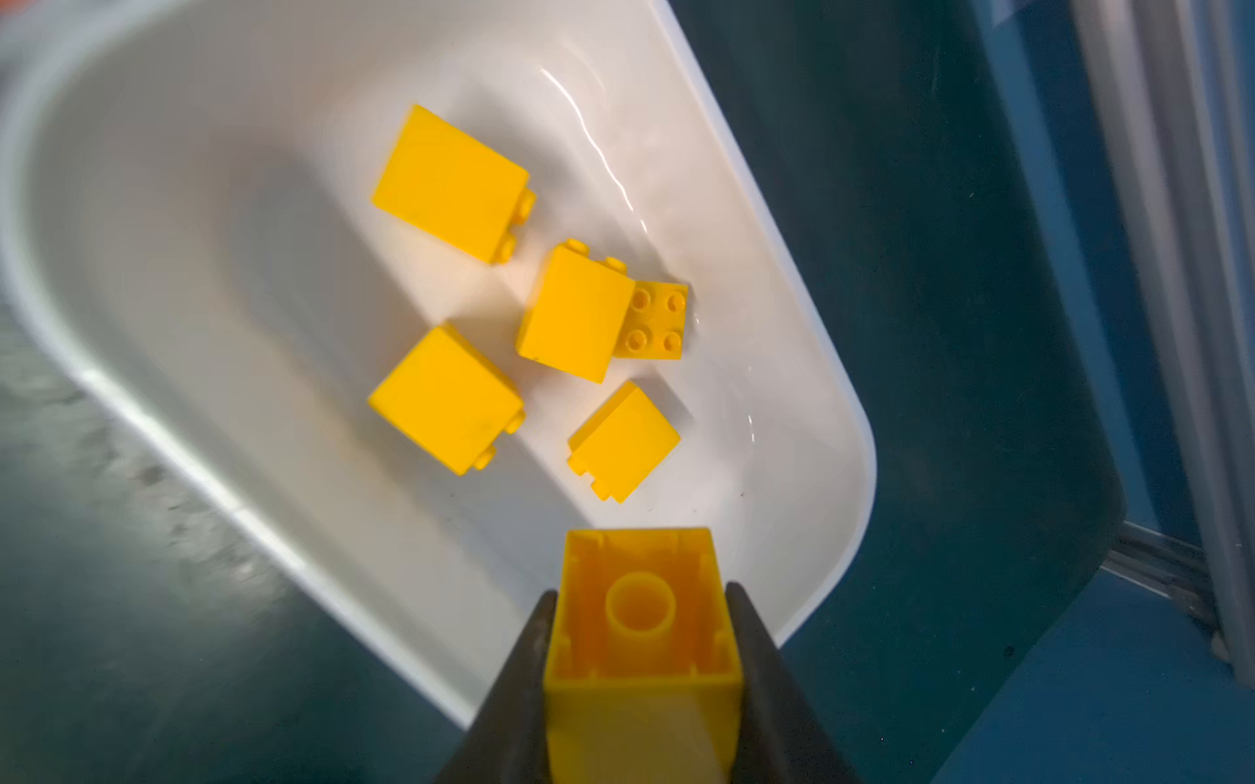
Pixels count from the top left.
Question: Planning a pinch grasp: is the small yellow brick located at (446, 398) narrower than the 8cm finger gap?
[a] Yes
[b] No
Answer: [a]

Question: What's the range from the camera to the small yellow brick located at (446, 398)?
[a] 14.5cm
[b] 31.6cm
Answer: [a]

